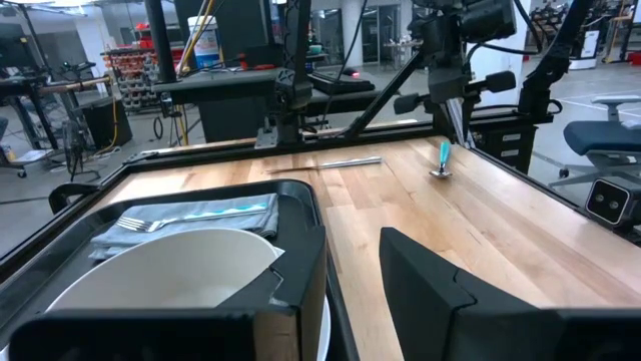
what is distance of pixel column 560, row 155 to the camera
Close to 227.8 cm.
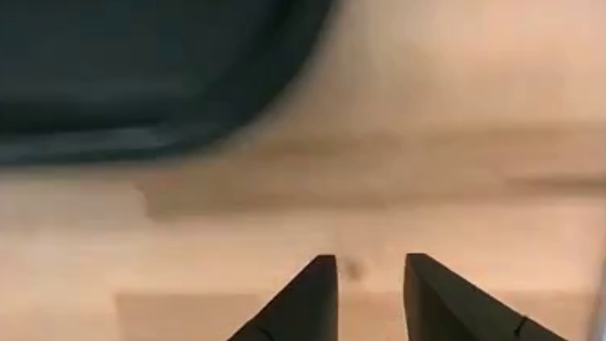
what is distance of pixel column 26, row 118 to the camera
Close to 18.6 cm.
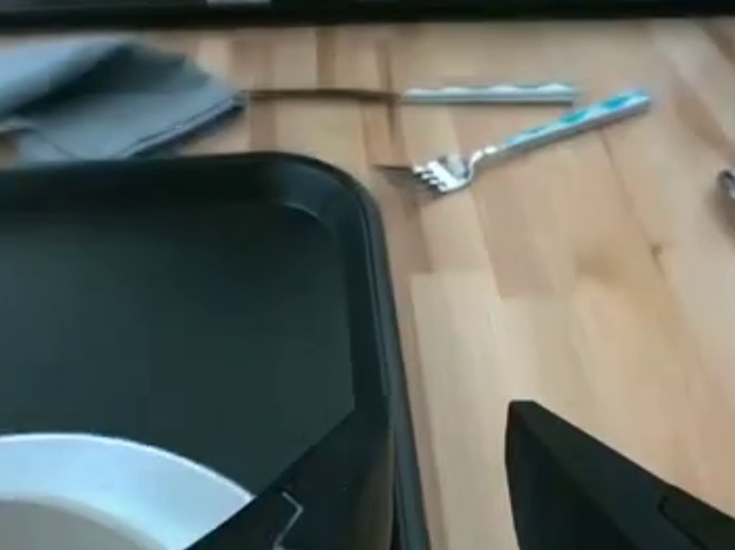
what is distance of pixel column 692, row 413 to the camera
Close to 28.4 cm.
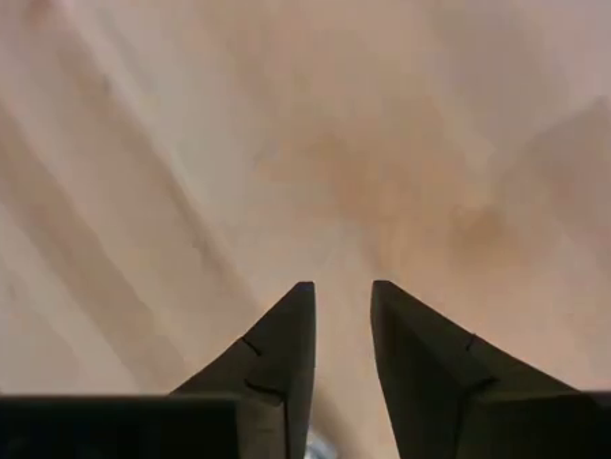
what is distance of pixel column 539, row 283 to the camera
Close to 14.5 cm.
